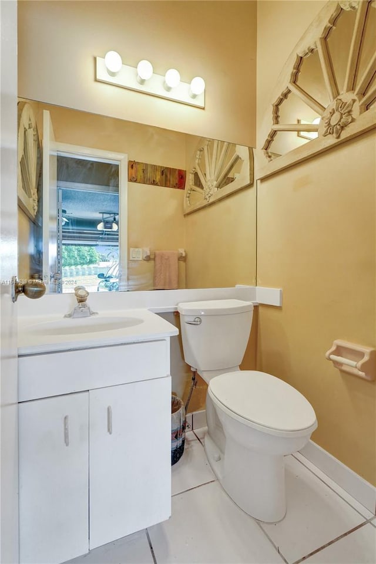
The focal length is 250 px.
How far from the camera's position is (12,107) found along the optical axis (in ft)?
1.75

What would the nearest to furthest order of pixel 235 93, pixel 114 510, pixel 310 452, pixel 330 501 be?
pixel 114 510 → pixel 330 501 → pixel 310 452 → pixel 235 93

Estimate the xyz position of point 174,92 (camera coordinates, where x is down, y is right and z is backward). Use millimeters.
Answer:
(-1085, -76, -1452)

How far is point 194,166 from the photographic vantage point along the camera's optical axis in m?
1.51

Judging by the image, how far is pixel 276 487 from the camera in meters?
1.01

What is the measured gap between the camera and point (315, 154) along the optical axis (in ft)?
4.04

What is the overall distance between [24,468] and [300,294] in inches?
51.4

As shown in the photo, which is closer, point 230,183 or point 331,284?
point 331,284

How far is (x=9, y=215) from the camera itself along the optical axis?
1.67 feet

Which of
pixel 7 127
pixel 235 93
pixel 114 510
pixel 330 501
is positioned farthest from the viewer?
pixel 235 93

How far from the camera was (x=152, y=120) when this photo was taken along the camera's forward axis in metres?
1.42

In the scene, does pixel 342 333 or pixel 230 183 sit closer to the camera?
pixel 342 333

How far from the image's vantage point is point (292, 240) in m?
1.39

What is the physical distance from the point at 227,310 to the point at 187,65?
1444mm

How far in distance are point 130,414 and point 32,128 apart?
1.28 m

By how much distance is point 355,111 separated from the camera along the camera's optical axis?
1063 mm

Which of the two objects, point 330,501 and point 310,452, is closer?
point 330,501

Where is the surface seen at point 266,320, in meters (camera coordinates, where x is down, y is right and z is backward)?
(0.24, 0.49, -1.59)

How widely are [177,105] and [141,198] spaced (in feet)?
2.00

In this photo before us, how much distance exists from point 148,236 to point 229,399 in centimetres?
90

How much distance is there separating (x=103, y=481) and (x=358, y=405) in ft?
3.39

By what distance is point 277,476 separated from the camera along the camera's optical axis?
102 cm

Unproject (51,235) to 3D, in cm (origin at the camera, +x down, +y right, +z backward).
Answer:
(-22, -63, -118)
